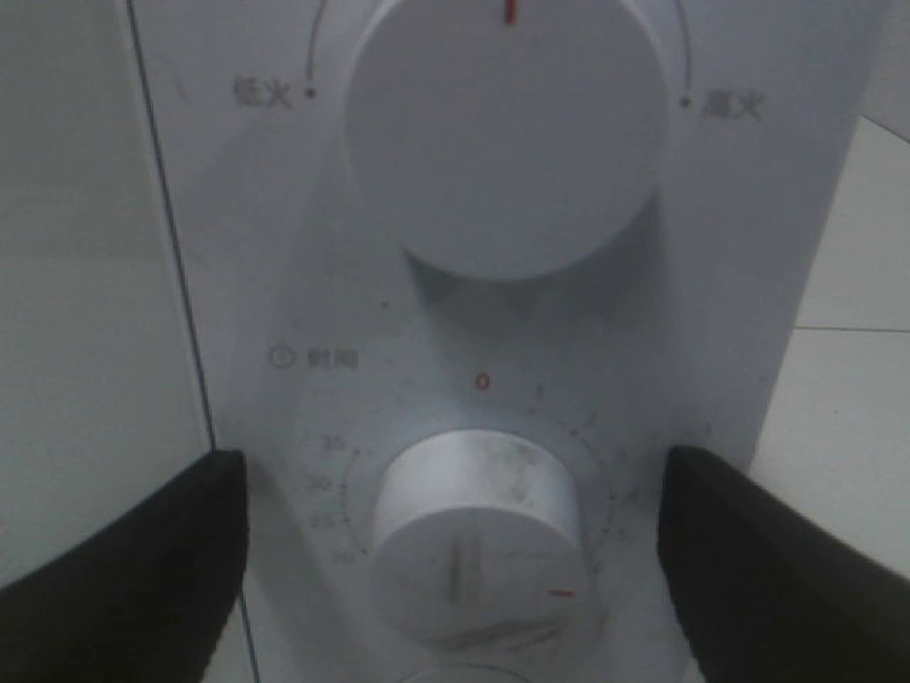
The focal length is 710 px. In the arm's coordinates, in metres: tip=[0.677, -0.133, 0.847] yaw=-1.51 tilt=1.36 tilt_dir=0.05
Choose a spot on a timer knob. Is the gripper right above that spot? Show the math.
Timer knob: at (475, 525)
Where the gripper would land: (456, 497)
Gap right in the image ≈ 0.003 m
Gap up in the image ≈ -0.008 m
Image right, in the arm's axes = (cos(yaw), sin(yaw)) = (cos(-1.51), sin(-1.51)) = (0.061, -0.998)
Image up, in the arm's axes = (-sin(yaw), cos(yaw)) = (0.998, 0.061)
Move = gap right × image right + gap up × image up = 0.003 × (0.061, -0.998) + (-0.008) × (0.998, 0.061) = (-0.008, -0.003) m
New position = tip + move = (0.677, -0.133) + (-0.008, -0.003) = (0.669, -0.136) m
Distance to move = √((-0.008)² + (-0.003)²) = 0.009 m
Lined up (within 0.02 m)? 0.009 < 0.02, so yes
